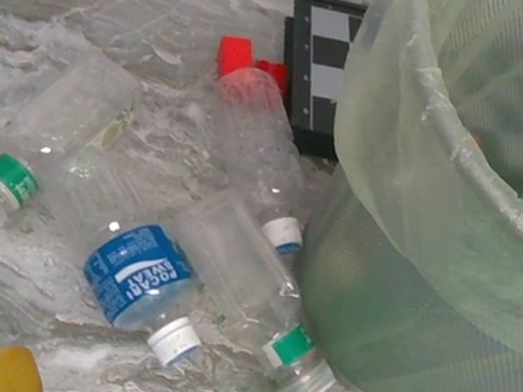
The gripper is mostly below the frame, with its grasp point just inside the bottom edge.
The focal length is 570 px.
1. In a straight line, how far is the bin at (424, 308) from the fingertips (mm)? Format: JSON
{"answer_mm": 219}
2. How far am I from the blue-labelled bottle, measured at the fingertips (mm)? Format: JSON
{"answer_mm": 311}
